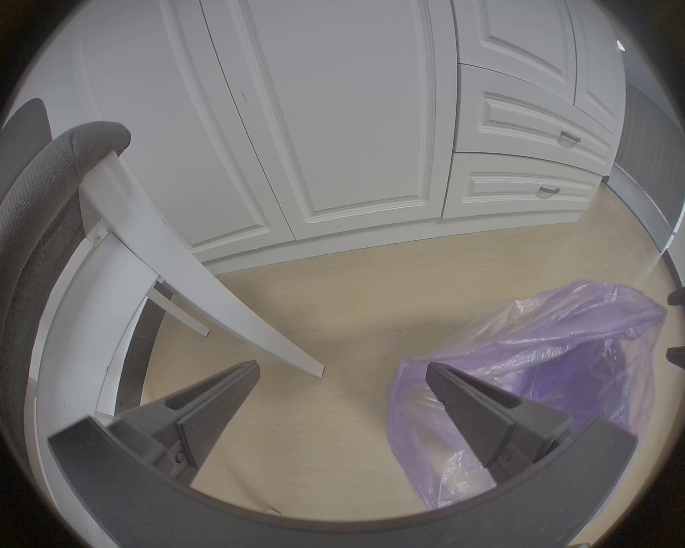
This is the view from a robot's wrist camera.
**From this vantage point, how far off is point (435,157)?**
32.7 cm.

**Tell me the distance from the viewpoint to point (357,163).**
34.2 cm.

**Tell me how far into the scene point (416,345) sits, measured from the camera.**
35.5 cm.

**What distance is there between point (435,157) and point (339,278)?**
37.4 cm.

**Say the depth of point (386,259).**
51.0 cm.

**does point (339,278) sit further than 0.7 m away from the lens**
No.

